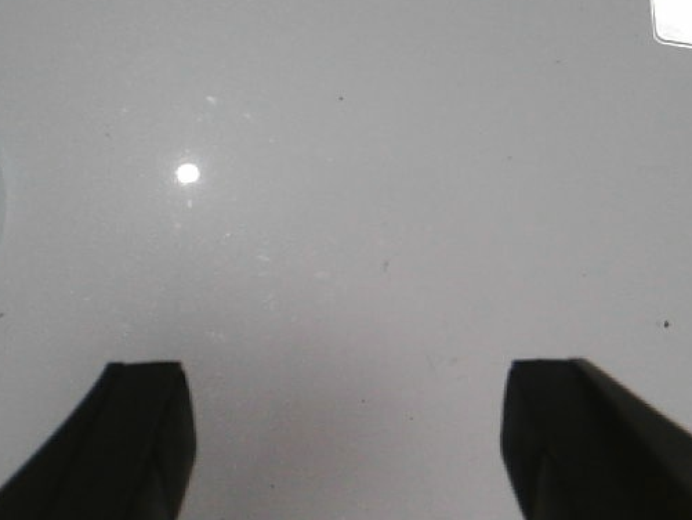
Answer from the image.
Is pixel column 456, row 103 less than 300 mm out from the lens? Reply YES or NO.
NO
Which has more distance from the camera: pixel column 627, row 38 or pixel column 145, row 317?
pixel column 627, row 38
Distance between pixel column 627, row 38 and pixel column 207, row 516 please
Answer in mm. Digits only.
385
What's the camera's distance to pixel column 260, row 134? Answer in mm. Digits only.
399
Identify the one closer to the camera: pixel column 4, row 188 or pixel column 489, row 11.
pixel column 4, row 188
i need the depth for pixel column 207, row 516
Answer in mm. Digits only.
310
